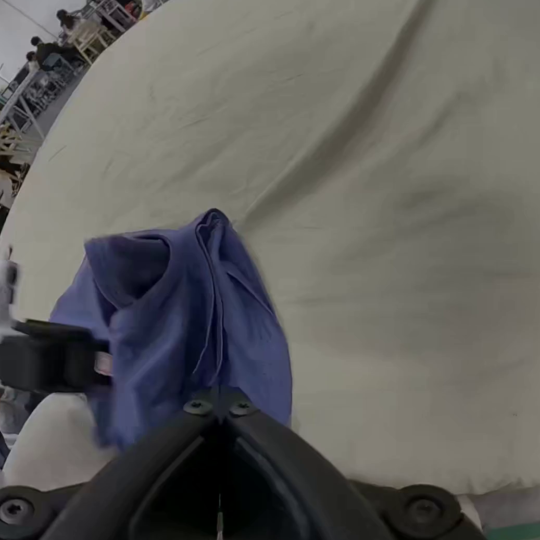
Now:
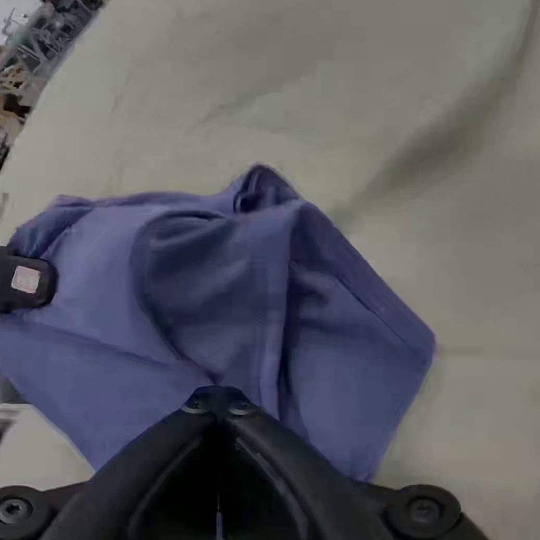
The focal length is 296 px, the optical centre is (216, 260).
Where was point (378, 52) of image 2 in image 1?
[261, 108]
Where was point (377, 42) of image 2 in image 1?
[262, 99]
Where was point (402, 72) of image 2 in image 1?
[274, 121]
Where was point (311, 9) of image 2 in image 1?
[223, 76]
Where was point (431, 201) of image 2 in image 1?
[282, 209]
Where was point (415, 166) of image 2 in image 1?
[274, 188]
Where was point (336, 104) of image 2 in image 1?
[229, 155]
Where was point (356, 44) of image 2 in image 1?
[248, 103]
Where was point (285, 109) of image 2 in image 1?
[199, 163]
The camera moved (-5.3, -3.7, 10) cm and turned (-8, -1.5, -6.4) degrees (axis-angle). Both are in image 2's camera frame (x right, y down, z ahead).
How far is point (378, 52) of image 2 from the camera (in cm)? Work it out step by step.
Same point in image 1: (261, 108)
Lens distortion: too large to triangulate
Depth by eye ~ 18.2 cm
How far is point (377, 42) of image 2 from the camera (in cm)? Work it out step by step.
Same point in image 1: (262, 99)
Lens distortion: too large to triangulate
Depth by eye ~ 18.5 cm
